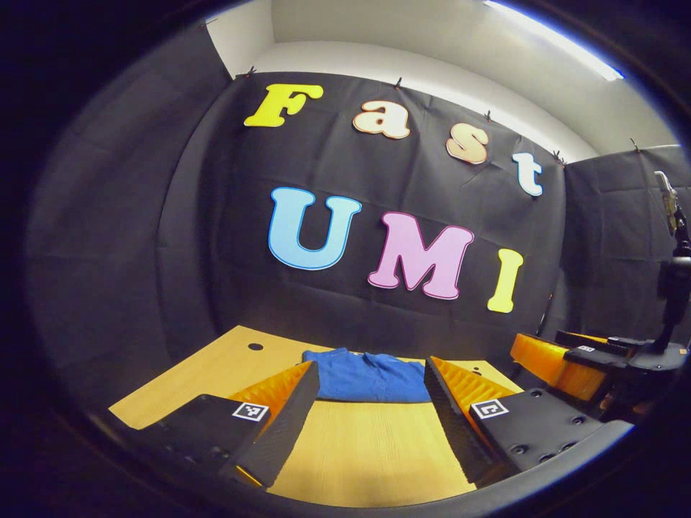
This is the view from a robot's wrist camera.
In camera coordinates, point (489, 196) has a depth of 30.7 in.
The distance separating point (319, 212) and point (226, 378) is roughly 26.6 in.
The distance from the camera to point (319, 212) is 31.6 in.
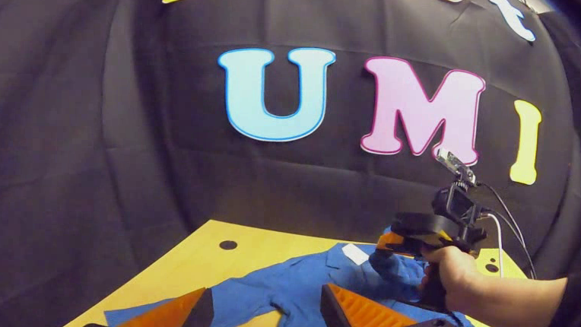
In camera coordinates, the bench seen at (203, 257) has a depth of 21.2 in.
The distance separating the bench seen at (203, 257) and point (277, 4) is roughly 32.1 in.
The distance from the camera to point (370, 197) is 26.8 in.
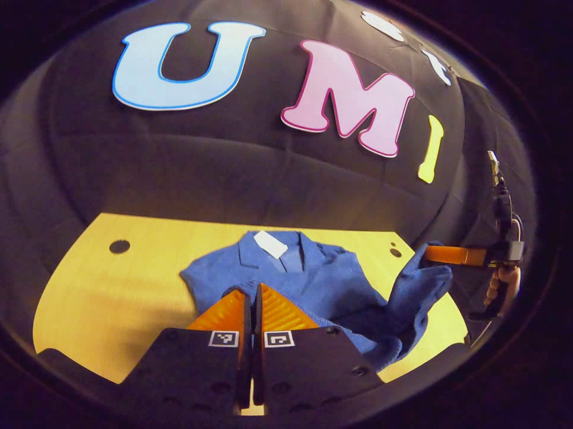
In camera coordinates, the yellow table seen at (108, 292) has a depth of 8.7 in.
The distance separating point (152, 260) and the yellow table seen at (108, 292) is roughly 5.8 in.
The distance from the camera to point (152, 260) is 13.7 in.
